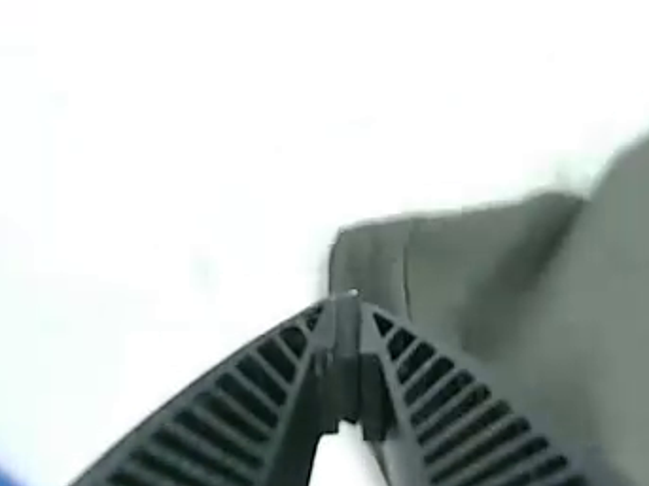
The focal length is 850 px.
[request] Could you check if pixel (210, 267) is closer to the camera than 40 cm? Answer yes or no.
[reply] yes
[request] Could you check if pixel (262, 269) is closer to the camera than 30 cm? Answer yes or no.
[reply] yes
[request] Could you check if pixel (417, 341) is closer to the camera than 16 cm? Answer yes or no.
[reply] yes
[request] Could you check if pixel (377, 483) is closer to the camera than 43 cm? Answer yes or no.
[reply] yes
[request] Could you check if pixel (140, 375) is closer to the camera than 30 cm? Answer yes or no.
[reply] yes
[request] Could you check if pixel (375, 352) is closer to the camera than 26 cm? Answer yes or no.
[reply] yes
